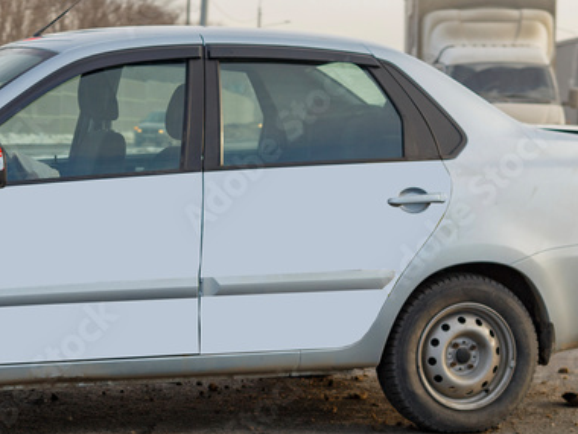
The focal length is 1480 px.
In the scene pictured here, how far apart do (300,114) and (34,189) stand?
1.16 metres

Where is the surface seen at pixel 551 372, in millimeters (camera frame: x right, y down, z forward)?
(1337, 797, 7876)

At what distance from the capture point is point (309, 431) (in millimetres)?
6258

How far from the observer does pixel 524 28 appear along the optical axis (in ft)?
91.5

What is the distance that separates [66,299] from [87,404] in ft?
3.95

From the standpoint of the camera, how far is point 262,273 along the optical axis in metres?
5.84

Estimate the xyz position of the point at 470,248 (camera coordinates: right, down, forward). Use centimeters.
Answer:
(73, 13, 615)

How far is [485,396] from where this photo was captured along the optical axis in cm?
628

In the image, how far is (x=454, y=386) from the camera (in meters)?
6.23

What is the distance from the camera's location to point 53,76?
5.70 meters

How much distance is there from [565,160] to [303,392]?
1668mm

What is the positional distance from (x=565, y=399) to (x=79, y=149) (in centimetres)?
272

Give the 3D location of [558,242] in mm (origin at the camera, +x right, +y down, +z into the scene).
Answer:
(1113, 106, 6364)

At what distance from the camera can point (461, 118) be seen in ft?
20.6

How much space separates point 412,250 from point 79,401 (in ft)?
5.60

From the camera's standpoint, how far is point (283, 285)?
5.88 metres

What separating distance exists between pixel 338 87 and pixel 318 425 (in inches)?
56.6

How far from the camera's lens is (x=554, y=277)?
6.34m
